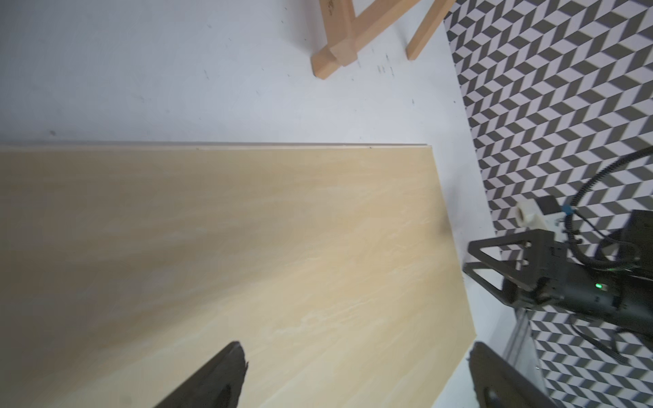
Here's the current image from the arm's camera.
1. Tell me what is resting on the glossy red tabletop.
The tabletop isn't red but a plain whitish grey, and a large pale wooden board rests on it.
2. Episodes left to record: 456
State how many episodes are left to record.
There are 456 episodes left to record.
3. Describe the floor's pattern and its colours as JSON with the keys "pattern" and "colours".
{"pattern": "repeating geometric diamond-like shapes", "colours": ["dark grey", "light grey"]}
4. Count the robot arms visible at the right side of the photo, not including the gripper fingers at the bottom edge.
There is one robot arm visible at the right side.
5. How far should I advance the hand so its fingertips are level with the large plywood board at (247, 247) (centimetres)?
8.1
